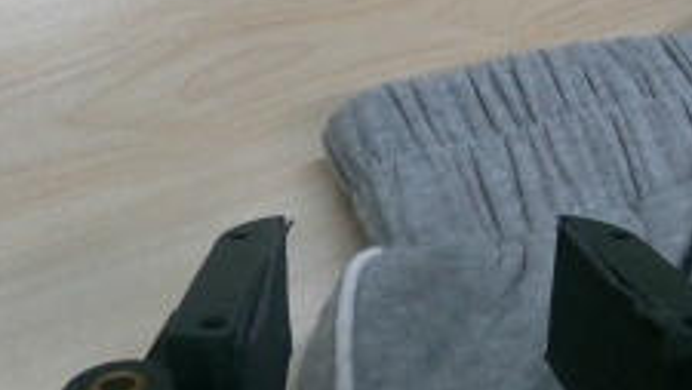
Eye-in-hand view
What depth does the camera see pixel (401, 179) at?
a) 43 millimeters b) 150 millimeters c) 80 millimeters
b
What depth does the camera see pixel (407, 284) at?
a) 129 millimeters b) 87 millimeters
a
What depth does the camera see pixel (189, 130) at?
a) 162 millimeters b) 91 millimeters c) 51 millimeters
a
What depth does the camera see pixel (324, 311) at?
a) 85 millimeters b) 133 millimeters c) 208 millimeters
b
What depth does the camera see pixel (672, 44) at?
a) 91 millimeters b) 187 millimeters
b
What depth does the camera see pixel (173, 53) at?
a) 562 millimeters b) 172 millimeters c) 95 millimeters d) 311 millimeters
b
